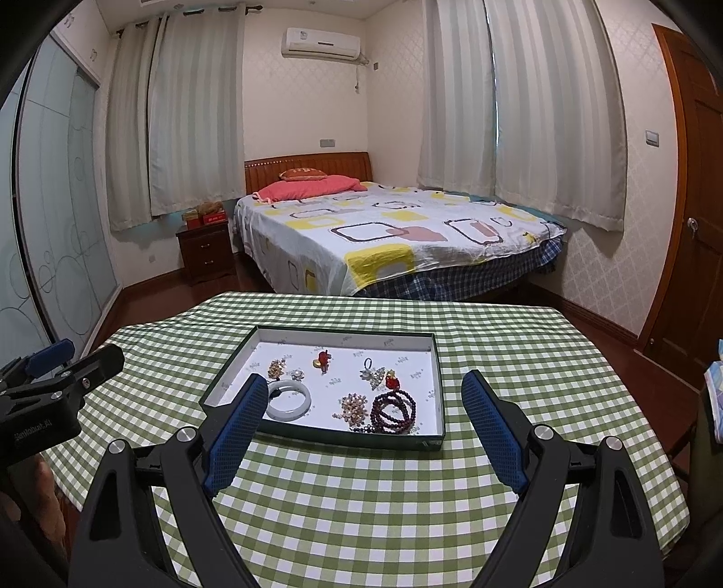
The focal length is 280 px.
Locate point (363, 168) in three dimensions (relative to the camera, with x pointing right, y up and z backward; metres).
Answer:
(-0.022, 1.488, -2.833)

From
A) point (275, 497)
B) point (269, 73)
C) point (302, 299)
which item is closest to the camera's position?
point (275, 497)

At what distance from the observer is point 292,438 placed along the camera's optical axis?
12.69 inches

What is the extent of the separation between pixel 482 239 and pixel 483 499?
1.016 meters

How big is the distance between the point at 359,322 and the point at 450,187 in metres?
1.773

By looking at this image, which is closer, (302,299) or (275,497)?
(275,497)

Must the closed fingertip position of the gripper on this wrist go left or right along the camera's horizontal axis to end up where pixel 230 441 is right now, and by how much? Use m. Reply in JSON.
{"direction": "left", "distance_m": 0.044}

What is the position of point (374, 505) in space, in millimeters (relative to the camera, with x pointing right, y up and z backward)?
(10, -217, -239)

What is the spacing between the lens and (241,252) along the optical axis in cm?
248.8

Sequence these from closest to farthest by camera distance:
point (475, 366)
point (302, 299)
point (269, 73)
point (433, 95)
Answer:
point (475, 366), point (302, 299), point (433, 95), point (269, 73)

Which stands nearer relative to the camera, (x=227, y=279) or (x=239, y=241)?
(x=227, y=279)

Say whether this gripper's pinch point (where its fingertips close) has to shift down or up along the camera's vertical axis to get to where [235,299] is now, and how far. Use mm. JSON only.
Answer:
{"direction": "up", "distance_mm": 46}

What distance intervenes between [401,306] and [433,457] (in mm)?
405

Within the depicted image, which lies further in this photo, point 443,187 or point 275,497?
point 443,187

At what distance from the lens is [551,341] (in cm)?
47.0

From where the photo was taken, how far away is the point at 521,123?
1268 millimetres

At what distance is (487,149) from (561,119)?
0.612 metres

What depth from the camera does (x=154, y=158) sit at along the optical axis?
5.230 ft

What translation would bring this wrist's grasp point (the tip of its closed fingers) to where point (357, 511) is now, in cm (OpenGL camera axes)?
(-0.9, -18.4, -10.5)

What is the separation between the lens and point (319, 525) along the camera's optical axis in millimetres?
217

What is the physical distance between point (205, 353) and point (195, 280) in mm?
1947

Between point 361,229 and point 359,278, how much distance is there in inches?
13.27

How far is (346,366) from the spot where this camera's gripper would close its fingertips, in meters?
0.328

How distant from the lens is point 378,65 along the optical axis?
216.8 cm

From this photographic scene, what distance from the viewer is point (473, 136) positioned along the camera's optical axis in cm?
159.7

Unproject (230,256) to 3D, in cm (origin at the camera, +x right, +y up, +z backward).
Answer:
(-113.8, 39.3, -213.6)

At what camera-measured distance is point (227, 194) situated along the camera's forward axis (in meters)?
2.139
